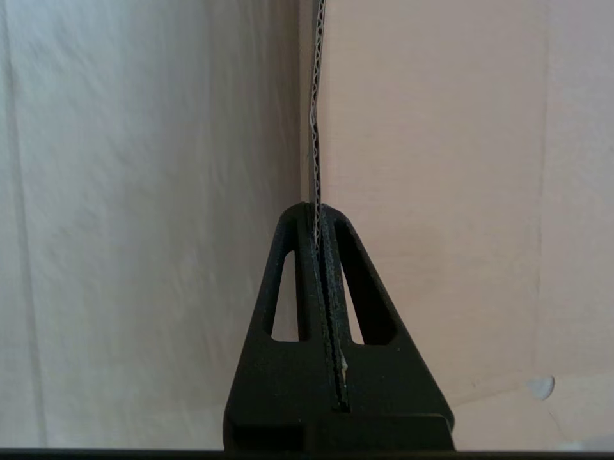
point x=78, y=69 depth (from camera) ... 0.240 meters
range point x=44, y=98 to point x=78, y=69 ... 0.027 meters
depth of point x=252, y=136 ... 0.268 meters
